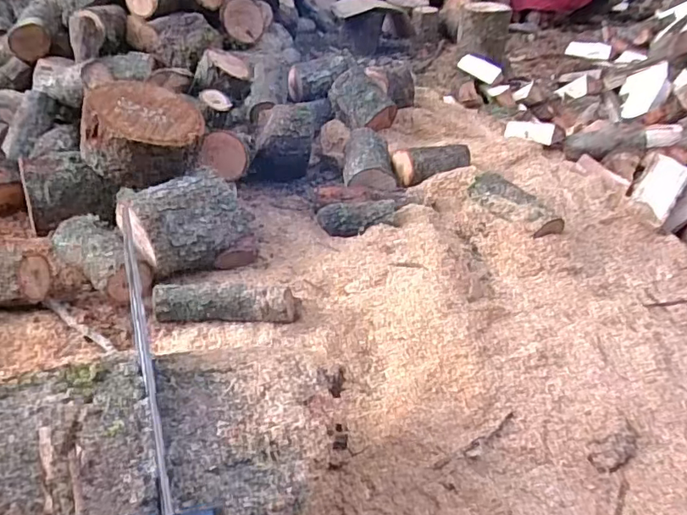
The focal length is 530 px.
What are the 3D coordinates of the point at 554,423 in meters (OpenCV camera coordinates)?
(0.396, 0.313, 1.010)

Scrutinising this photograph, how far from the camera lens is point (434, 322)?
1.113 meters

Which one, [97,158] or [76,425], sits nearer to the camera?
[76,425]

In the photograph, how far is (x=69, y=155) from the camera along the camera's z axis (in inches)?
50.30

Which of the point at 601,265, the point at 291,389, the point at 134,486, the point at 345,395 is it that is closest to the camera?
the point at 134,486

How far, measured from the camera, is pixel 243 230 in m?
1.201

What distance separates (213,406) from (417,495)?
43.3 cm

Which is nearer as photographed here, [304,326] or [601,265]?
[304,326]

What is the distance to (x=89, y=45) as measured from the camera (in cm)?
180.1

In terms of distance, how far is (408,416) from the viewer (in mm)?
968

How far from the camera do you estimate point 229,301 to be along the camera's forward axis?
1.090 m

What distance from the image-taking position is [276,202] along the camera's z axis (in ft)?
5.057

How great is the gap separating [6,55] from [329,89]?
46.19 inches

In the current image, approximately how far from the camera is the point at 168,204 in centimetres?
113.6

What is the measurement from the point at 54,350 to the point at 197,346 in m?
0.273

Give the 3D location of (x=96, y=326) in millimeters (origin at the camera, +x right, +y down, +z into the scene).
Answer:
(-504, 141, 1069)

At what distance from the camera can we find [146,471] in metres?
0.559

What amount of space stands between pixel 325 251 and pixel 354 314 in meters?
0.216

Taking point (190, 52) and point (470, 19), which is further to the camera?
point (470, 19)

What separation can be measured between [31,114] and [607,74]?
215.5cm

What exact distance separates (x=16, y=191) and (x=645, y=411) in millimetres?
1519

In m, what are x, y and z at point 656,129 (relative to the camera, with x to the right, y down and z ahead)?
(0.993, -0.407, 1.715)

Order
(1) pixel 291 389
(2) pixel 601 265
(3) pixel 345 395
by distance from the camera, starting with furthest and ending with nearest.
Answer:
(2) pixel 601 265, (3) pixel 345 395, (1) pixel 291 389
